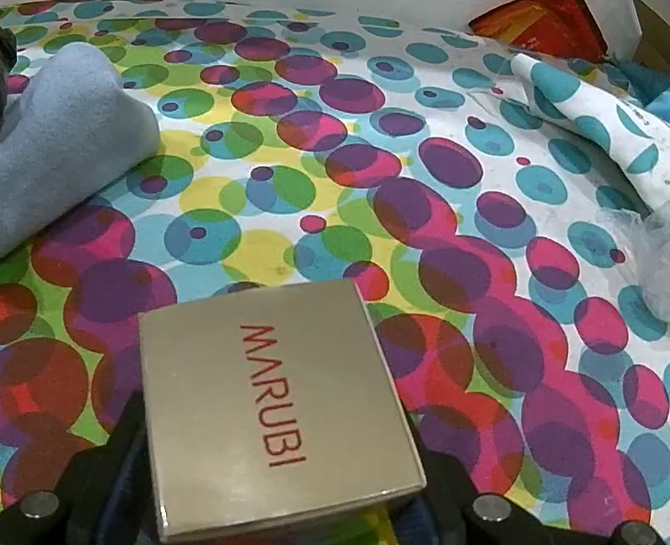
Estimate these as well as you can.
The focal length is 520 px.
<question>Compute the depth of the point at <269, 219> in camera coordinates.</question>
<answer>0.171 m</answer>
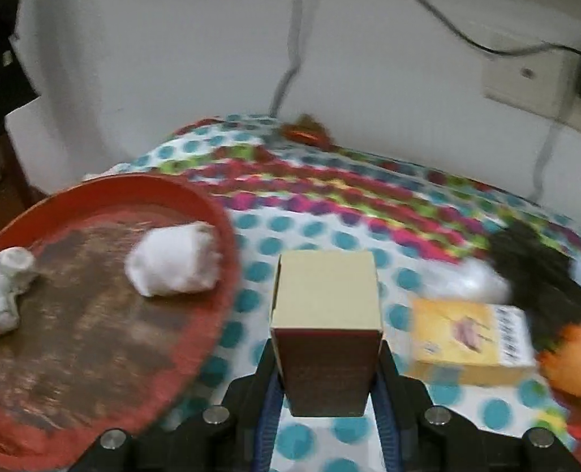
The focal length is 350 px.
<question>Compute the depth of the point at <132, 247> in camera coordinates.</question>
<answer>0.328 m</answer>
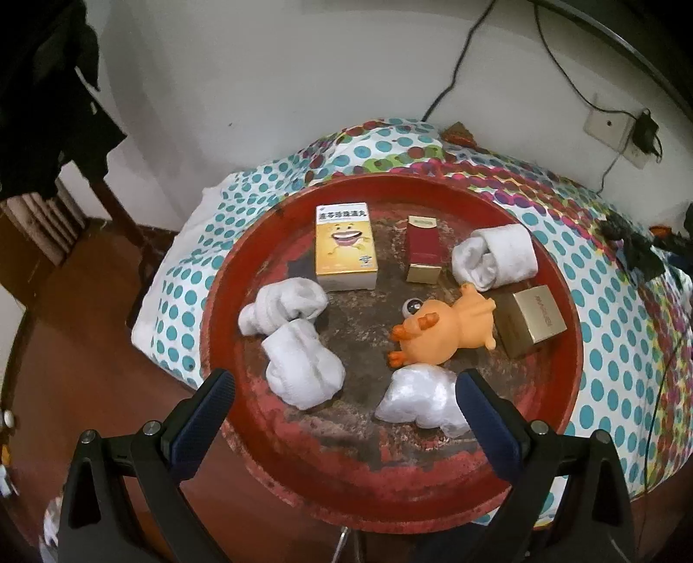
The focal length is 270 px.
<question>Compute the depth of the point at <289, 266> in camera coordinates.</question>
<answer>0.260 m</answer>
